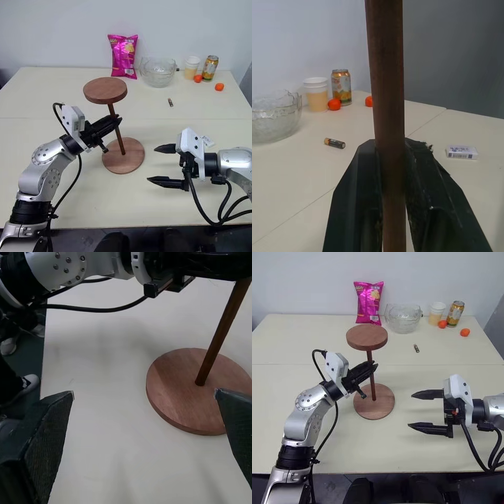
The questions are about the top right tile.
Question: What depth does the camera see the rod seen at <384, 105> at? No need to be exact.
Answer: Maybe 0.08m.

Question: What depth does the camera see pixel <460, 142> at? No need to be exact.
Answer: Maybe 0.44m.

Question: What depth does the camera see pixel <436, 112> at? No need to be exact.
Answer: Maybe 0.61m.

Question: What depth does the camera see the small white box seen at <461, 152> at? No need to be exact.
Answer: Maybe 0.38m.

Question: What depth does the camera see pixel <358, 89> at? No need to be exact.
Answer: Maybe 0.89m.

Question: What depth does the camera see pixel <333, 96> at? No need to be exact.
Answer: Maybe 0.69m.

